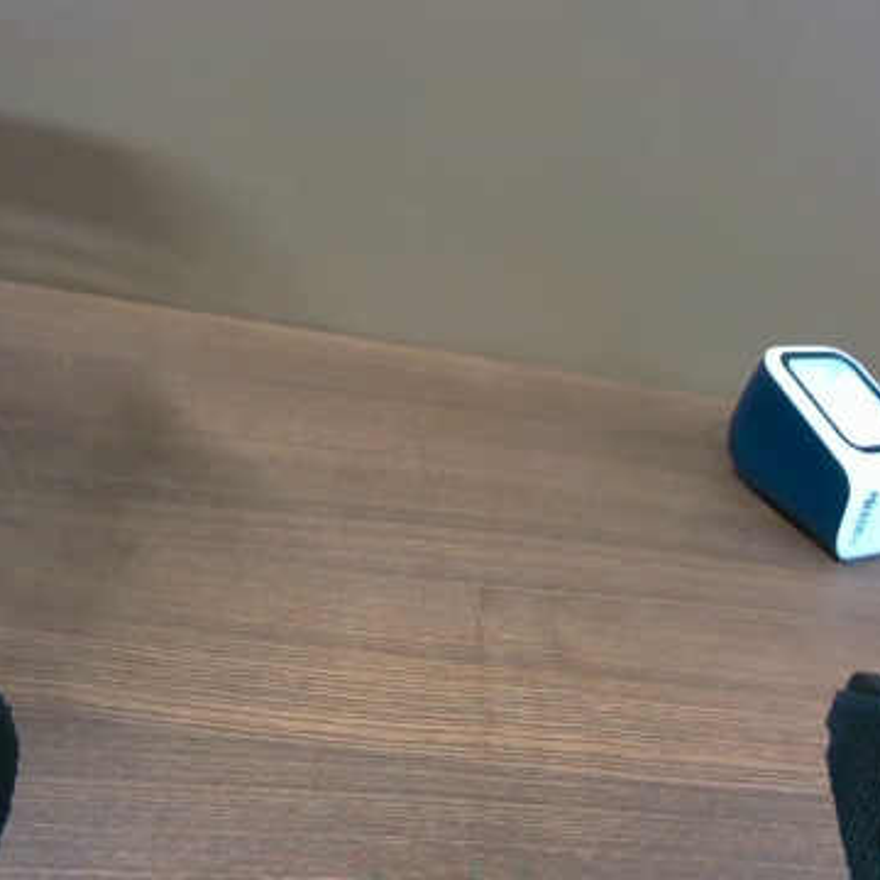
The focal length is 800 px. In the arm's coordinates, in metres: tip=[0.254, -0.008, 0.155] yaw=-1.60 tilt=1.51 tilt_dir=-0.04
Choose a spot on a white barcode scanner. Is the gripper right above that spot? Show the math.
White barcode scanner: at (834, 455)
Where the gripper would land: below the image
Offset right in the image ≈ 0.257 m
Offset up in the image ≈ 0.324 m
Image right, in the arm's axes = (cos(yaw), sin(yaw)) = (cos(-1.60), sin(-1.60)) = (-0.029, -1.000)
Image up, in the arm's axes = (-sin(yaw), cos(yaw)) = (1.000, -0.029)
Move = offset right × image right + offset up × image up = 0.257 × (-0.029, -1.000) + 0.324 × (1.000, -0.029) = (0.317, -0.266) m
Target = tip + move = (0.254, -0.008) + (0.317, -0.266) = (0.571, -0.274) m
Length of the move = √(0.317² + (-0.266)²) = 0.414 m
Lined up (within 0.02 m)? 0.414 ≥ 0.02, so no
